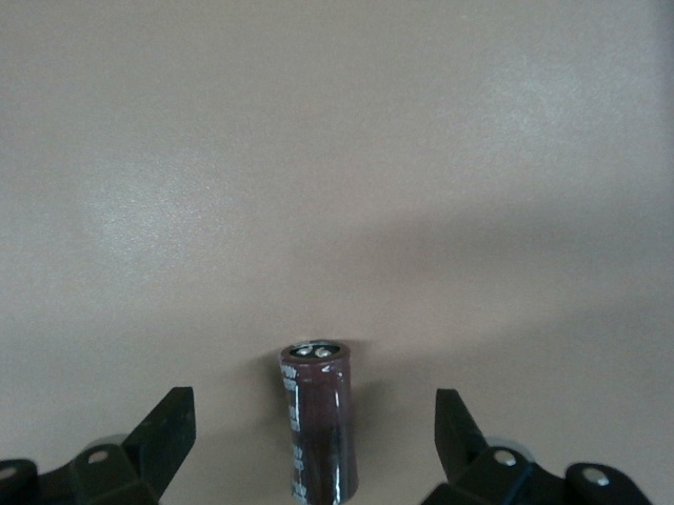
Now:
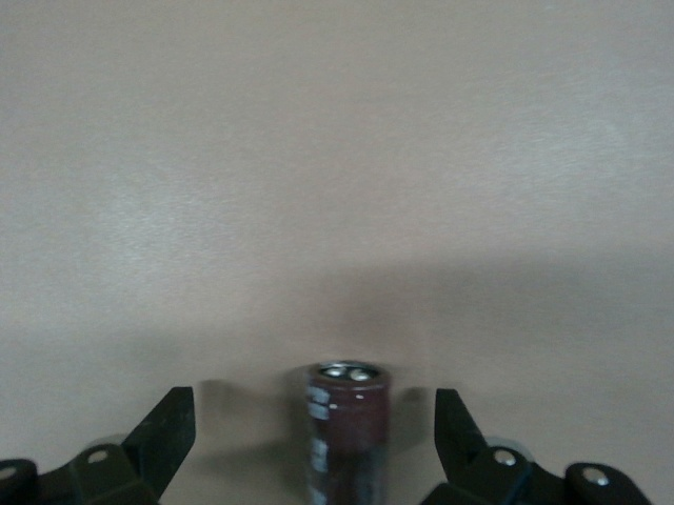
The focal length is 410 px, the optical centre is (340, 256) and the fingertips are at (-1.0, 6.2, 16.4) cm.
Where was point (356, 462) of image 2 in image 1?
[328, 438]
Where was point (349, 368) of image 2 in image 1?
[315, 347]
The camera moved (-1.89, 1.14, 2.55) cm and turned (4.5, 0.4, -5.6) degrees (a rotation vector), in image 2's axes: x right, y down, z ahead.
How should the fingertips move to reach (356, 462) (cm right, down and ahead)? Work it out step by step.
Same point in image 1: (328, 438)
Lens distortion: small
With the camera's turn undone = (328, 438) rotated by (-4.5, -0.4, 5.6) degrees = (305, 476)
Shift in x = 305 − 356 = -51 px
Pixels from centre = 305 − 340 = -35 px
Depth = (focal length × move right − pixels from centre × move ahead) / shift = (410 × (-1.89) − (-35) × 2.55) / (-51) = (-774.9 − (-89.25)) / (-51) = -685.65 / (-51) = 13.4 cm
Right of the camera = (x − centre x) × depth / focal length = (356 − 340) × 13.4 / 410 = 0.5 cm
Down from the camera = (y − centre y) × depth / focal length = (462 − 256) × 13.4 / 410 = 6.7 cm
From the fingertips = (right, down, depth) − fingertips = (0.5, 6.7, 13.4) − (-1.0, 6.2, 16.4) = (1.5, 0.5, -3.0) cm
If I closed now, would that point be between the fingertips? maybe
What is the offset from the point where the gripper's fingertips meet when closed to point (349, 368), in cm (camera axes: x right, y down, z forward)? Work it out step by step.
Same point in image 1: (315, 347)
Lens distortion: small
With the camera's turn undone = (315, 347) rotated by (-4.5, -0.4, 5.6) degrees = (301, 378)
Shift in x = 301 − 349 = -48 px
Pixels from centre = 301 − 340 = -39 px
Depth = (focal length × move right − pixels from centre × move ahead) / shift = (410 × (-1.89) − (-39) × 2.55) / (-48) = (-774.9 − (-99.45)) / (-48) = -675.45 / (-48) = 14.1 cm
Right of the camera = (x − centre x) × depth / focal length = (349 − 340) × 14.1 / 410 = 0.3 cm
Down from the camera = (y − centre y) × depth / focal length = (368 − 256) × 14.1 / 410 = 3.9 cm
From the fingertips = (right, down, depth) − fingertips = (0.3, 3.9, 14.1) − (-1.0, 6.2, 16.4) = (1.3, -2.3, -2.3) cm
If I closed now, would that point be between the fingertips? no
